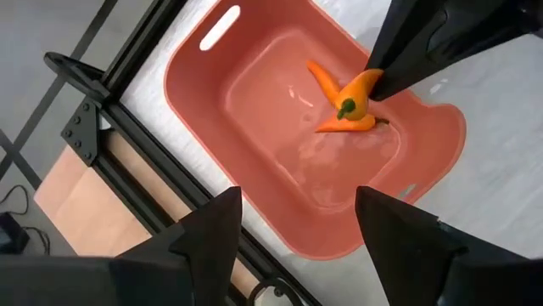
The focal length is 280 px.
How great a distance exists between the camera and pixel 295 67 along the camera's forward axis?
10.87 inches

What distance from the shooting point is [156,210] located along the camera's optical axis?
311 mm

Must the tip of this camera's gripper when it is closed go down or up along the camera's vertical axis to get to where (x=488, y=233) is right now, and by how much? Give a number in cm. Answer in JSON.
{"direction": "down", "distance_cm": 4.6}

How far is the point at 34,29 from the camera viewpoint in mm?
1427

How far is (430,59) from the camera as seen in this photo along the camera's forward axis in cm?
13.2

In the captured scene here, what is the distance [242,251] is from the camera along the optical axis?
0.911 ft

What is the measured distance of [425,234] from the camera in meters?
0.067

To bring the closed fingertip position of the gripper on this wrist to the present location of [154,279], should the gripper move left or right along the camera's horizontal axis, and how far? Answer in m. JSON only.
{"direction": "left", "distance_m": 0.030}

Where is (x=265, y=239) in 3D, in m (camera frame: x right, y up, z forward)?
(-0.009, -0.085, 0.283)

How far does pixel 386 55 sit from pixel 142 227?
31.1cm

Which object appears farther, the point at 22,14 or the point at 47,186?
the point at 22,14

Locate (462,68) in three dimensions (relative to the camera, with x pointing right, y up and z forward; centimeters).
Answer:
(16.6, 7.7, 23.9)

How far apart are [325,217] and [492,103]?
17.4 cm

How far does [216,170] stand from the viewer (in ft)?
0.982

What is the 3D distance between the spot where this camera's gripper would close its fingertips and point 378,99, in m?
0.087

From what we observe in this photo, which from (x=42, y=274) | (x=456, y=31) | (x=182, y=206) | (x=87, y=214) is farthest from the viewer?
(x=87, y=214)

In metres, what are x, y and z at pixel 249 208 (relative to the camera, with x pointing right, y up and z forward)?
(-0.026, -0.055, 0.289)

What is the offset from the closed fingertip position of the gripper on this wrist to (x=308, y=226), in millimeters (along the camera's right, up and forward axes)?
(20, -41, 126)

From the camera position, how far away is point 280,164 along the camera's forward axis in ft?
0.909

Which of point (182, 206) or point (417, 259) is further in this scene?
point (182, 206)

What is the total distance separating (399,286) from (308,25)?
0.784ft

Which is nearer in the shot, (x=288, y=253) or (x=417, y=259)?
(x=417, y=259)

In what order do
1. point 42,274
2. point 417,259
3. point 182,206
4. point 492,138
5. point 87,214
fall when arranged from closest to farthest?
point 42,274 < point 417,259 < point 492,138 < point 182,206 < point 87,214

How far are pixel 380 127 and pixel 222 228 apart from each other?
0.696ft

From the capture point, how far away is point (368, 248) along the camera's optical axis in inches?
3.81

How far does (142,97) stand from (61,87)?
1.444m

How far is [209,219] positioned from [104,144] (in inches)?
12.72
